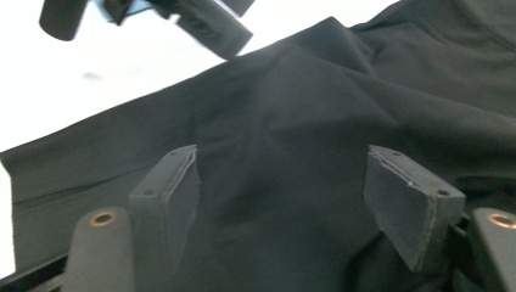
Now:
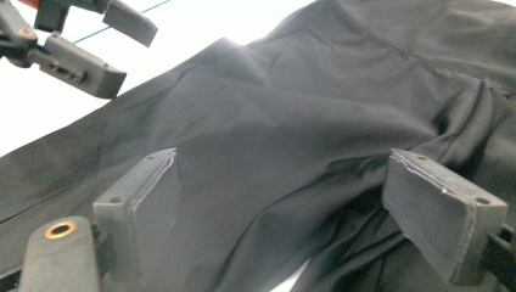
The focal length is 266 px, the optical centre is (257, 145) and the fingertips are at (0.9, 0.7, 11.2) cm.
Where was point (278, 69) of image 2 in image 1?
[384, 62]
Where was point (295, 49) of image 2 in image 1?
[401, 41]
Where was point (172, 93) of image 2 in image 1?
[271, 72]
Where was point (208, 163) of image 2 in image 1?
[316, 157]
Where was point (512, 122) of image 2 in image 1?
out of view
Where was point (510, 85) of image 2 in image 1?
out of view
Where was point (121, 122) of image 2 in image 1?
[216, 95]
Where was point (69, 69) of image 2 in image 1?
[210, 25]
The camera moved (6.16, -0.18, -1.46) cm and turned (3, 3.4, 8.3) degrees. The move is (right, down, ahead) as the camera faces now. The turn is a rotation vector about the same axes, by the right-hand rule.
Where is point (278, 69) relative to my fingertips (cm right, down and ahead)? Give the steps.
Match in image 1: (384, 62)
Lens distortion: small
Without the rotation = (384, 62) rotated by (-3, -3.4, -8.3) degrees = (352, 63)
Parallax in x = 352 - 278 = 74 px
Pixels from centre = 352 - 257 = 95 px
Depth = (focal length * move right - pixels from centre * move ahead) / parallax = (266 * 6.16 - 95 * (-1.46)) / 74 = (1638.56 - (-138.7)) / 74 = 1777.26 / 74 = 24.0 cm
Right of the camera = (x - centre x) * depth / focal length = (278 - 257) * 24.0 / 266 = 1.9 cm
Down from the camera = (y - centre y) * depth / focal length = (69 - 145) * 24.0 / 266 = -6.9 cm
Offset = (right, down, depth) - fingertips = (1.9, -6.9, 24.0) - (0.9, 0.7, 11.2) = (1.0, -7.6, 12.8) cm
Is that point where the fingertips would close? no
